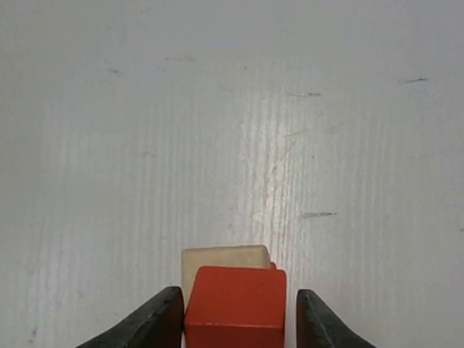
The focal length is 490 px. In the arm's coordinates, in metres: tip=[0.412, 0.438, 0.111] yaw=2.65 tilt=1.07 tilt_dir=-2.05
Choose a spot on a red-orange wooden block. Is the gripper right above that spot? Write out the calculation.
Red-orange wooden block: at (238, 303)
Going straight down, the gripper lands at: (236, 299)
Offset right in the image ≈ 0.000 m
Offset up in the image ≈ -0.001 m
Image right, in the arm's axes = (cos(yaw), sin(yaw)) = (cos(2.65), sin(2.65)) = (-0.882, 0.472)
Image up, in the arm's axes = (-sin(yaw), cos(yaw)) = (-0.472, -0.882)
Move = offset right × image right + offset up × image up = 0.000 × (-0.882, 0.472) + (-0.001) × (-0.472, -0.882) = (0.000, 0.001) m
Target = tip + move = (0.412, 0.438) + (0.000, 0.001) = (0.412, 0.439) m
Distance to move = √(0.000² + 0.001²) = 0.001 m
Lined up (within 0.02 m)? 0.001 < 0.02, so yes
